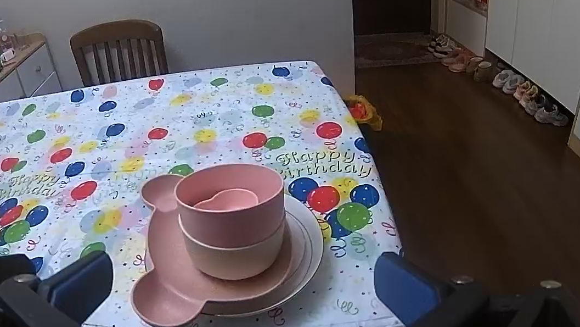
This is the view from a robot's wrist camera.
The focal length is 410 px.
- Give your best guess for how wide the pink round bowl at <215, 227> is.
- About 97 mm
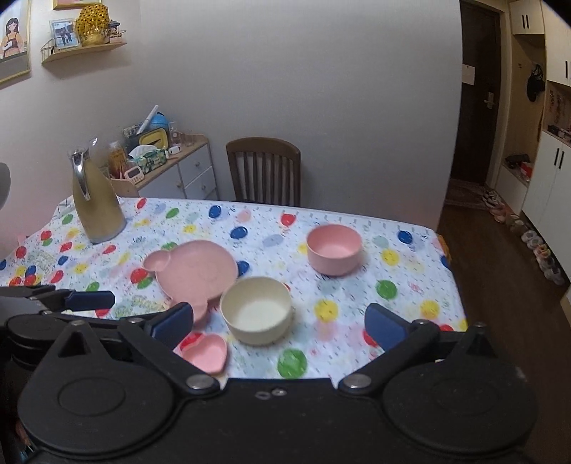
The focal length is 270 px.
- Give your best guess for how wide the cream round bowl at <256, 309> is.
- About 110 mm
